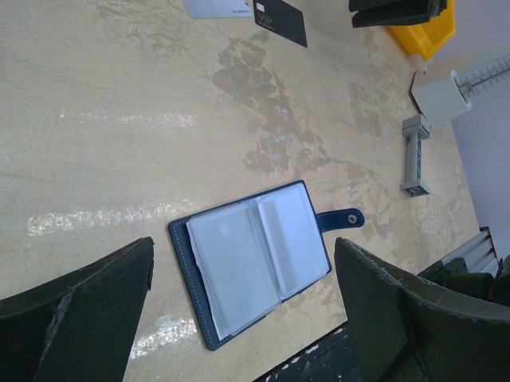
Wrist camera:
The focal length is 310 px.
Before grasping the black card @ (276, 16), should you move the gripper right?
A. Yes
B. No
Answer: A
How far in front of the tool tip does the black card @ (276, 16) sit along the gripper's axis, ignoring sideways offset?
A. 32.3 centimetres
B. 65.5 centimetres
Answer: A
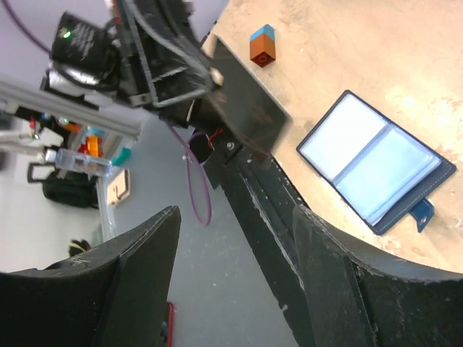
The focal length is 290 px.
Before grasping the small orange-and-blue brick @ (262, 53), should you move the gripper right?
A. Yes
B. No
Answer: A
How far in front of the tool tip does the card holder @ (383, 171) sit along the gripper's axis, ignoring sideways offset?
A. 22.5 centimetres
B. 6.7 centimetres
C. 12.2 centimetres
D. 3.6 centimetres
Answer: C
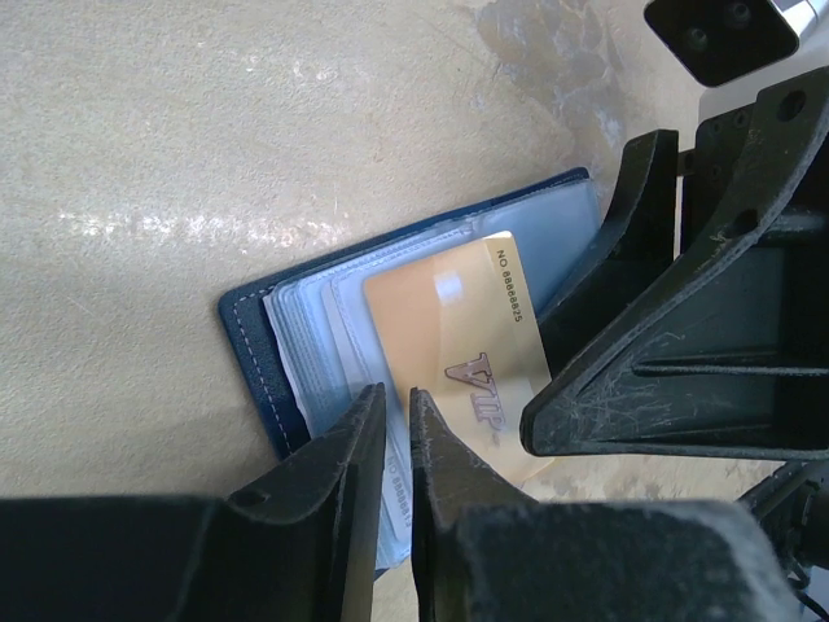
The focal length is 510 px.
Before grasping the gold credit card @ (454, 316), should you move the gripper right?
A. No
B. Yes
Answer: B
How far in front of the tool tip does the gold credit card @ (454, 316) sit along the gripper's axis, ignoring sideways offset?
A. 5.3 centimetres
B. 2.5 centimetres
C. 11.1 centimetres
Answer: B
